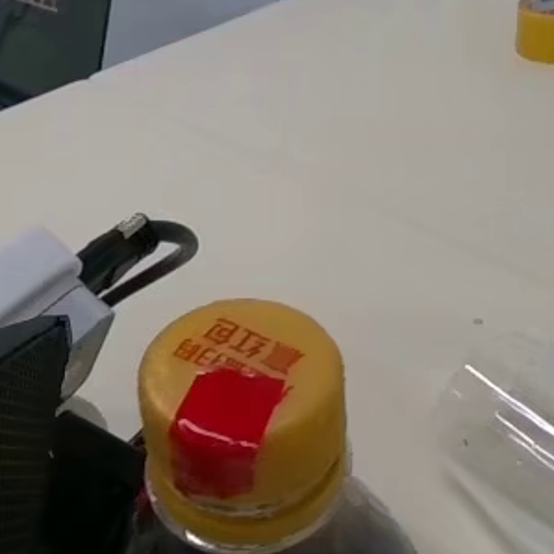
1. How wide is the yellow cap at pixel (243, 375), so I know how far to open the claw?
about 2.5 cm
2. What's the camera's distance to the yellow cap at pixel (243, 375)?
about 9.3 cm
